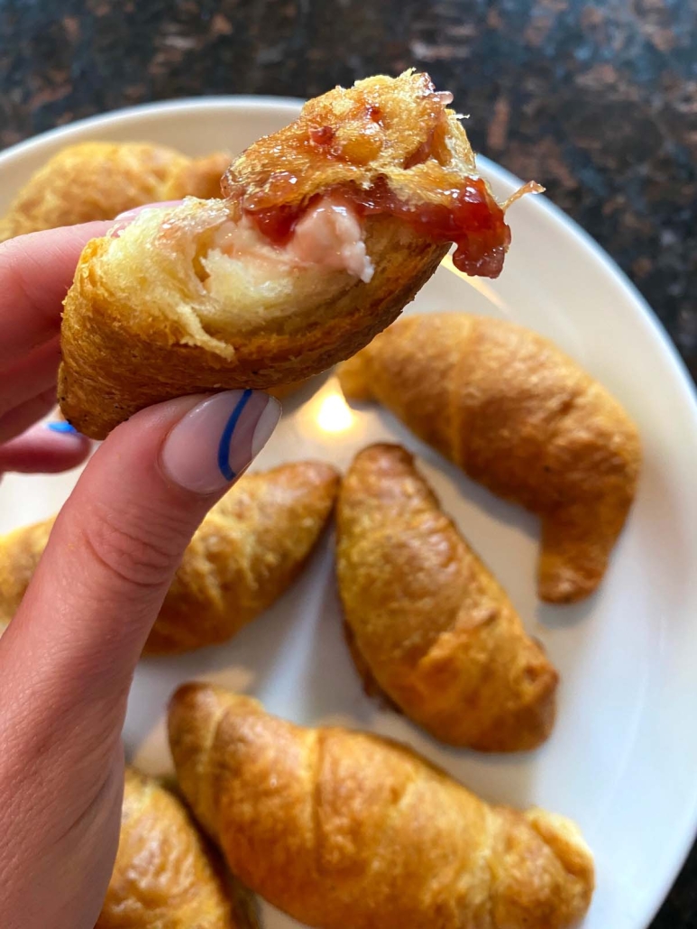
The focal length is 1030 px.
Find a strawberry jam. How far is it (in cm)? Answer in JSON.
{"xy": [428, 220], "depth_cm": 17.6}
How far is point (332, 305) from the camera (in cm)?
18.0
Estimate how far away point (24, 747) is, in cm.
21.6
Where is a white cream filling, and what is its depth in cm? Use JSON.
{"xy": [303, 247], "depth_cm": 17.8}
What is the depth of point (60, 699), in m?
0.219
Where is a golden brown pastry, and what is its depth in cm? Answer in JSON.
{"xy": [281, 257], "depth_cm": 18.0}
